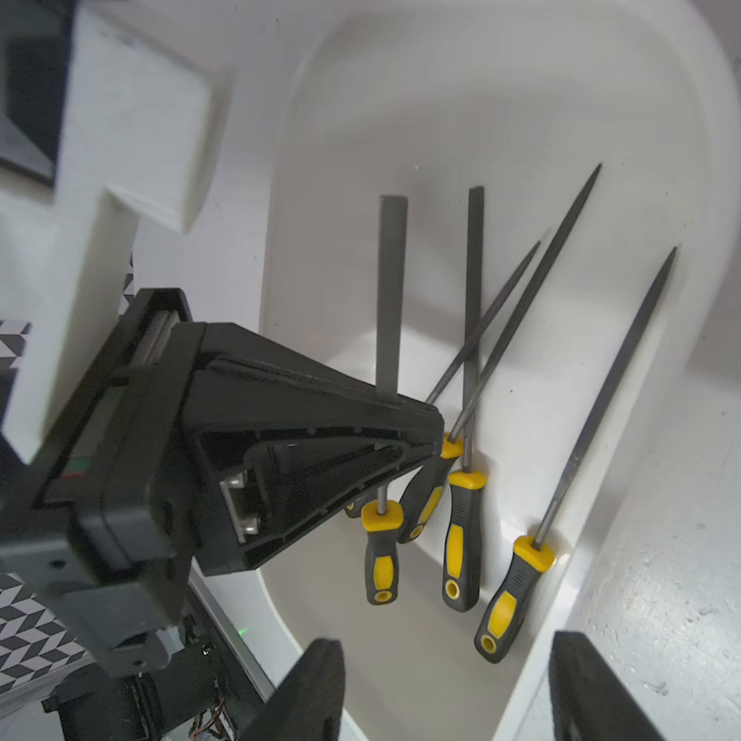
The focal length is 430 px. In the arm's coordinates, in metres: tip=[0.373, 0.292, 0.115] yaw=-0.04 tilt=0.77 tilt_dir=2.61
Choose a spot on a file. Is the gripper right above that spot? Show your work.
File: pixel (598, 412)
Spot straight below the gripper: (576, 504)
Offset right in the image ≈ 0.008 m
Offset up in the image ≈ 0.037 m
Image right, in the arm's axes = (cos(yaw), sin(yaw)) = (cos(-0.04), sin(-0.04)) = (0.999, -0.040)
Image up, in the arm's axes = (-sin(yaw), cos(yaw)) = (0.040, 0.999)
Move = offset right × image right + offset up × image up = 0.008 × (0.999, -0.040) + 0.037 × (0.040, 0.999) = (0.009, 0.037) m
Target = tip + move = (0.373, 0.292) + (0.009, 0.037) = (0.382, 0.329) m
Distance to move = √(0.009² + 0.037²) = 0.038 m
Lined up (within 0.02 m)? 0.038 ≥ 0.02, so no
